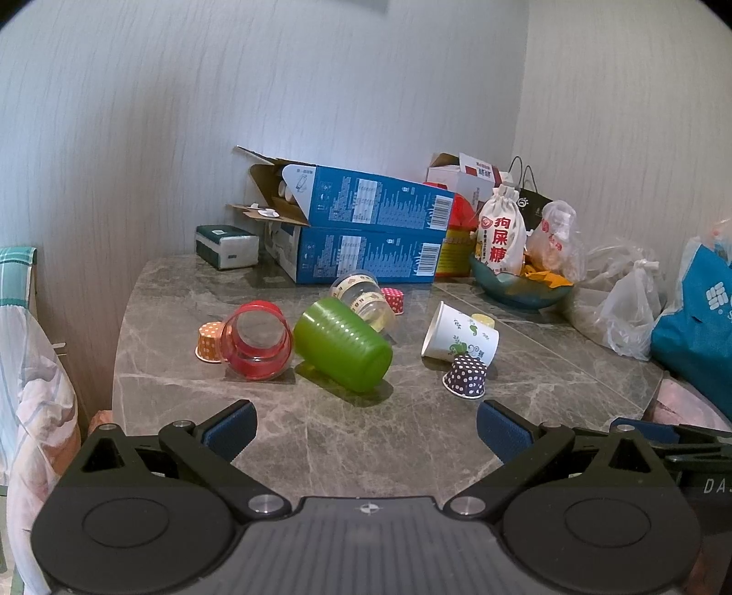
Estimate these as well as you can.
The spot at pixel (180,62) to the marble table located at (320,440), how far, in cm? Round it. Write 'N/A' for anything that's not in the picture.
Best guess: 78 centimeters.
How far does the camera sit from the spot at pixel (616,416), in cm? Round it.
Close to 35 centimeters.
Which is the far one, the spot at pixel (512,294) or the green plastic cup? Write 'N/A' for anything that's not in the picture.
The spot at pixel (512,294) is more distant.
Depth-wise, the spot at pixel (554,379) or the spot at pixel (481,389): which comes first?
The spot at pixel (481,389) is nearer.
For this image, determine the depth of the pale striped wall located at (183,115). Use cm. Round it. Write 'N/A' for anything that's not in the picture.
I'd estimate 55 centimeters.
